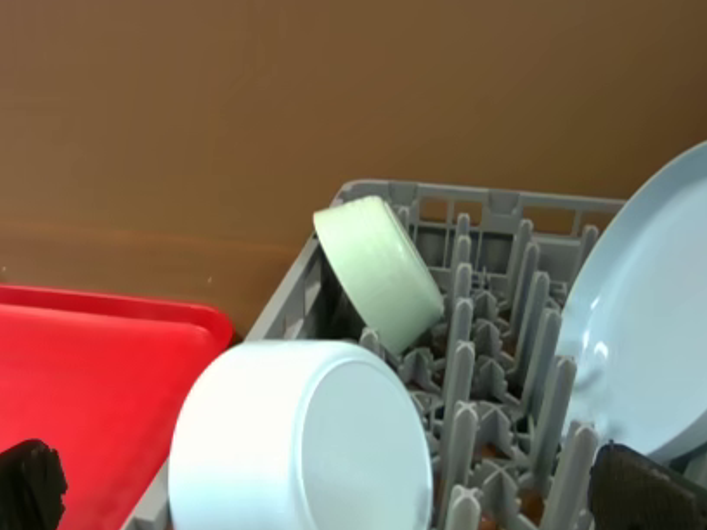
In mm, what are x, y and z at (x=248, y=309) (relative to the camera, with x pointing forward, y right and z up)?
(518, -98, -41)

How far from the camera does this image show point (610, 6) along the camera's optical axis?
506 mm

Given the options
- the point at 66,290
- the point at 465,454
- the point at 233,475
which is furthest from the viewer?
the point at 66,290

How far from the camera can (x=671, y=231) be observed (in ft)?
1.154

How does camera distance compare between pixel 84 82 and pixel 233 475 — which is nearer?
pixel 233 475

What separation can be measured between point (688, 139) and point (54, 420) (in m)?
0.588

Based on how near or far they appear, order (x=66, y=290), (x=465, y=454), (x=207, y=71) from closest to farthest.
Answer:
(x=465, y=454), (x=66, y=290), (x=207, y=71)

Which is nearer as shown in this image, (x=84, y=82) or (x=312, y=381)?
(x=312, y=381)

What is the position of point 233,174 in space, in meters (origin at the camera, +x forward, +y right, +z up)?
(0.625, -0.136, 0.102)

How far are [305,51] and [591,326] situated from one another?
37.3cm

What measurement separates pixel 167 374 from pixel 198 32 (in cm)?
35.6

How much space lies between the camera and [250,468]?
17.8 centimetres

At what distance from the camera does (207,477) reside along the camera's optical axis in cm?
18.2

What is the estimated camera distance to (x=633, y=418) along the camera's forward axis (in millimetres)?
310

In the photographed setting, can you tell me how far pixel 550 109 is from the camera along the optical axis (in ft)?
1.806

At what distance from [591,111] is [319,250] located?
0.317 m

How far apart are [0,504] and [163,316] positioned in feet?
1.404

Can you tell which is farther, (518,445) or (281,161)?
(281,161)

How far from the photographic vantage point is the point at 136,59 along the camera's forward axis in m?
0.588

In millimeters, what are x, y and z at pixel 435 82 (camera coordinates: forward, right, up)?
(555, 80, 179)

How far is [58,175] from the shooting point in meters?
0.659

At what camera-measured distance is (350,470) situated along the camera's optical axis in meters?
0.198

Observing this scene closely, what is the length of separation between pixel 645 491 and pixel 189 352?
404mm
